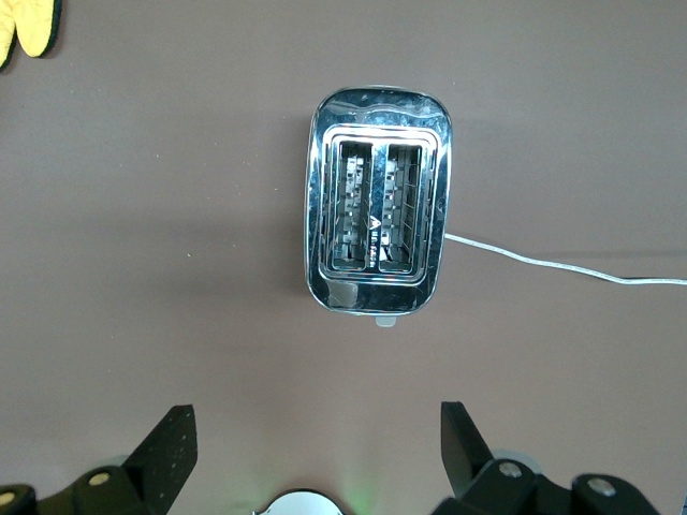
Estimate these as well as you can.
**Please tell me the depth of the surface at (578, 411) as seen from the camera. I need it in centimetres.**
Roughly 70 centimetres.

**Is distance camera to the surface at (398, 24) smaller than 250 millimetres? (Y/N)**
N

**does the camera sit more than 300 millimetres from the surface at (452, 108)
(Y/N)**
Y

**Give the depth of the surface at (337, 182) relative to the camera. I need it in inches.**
About 18 inches.

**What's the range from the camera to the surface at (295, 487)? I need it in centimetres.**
Approximately 74 centimetres.

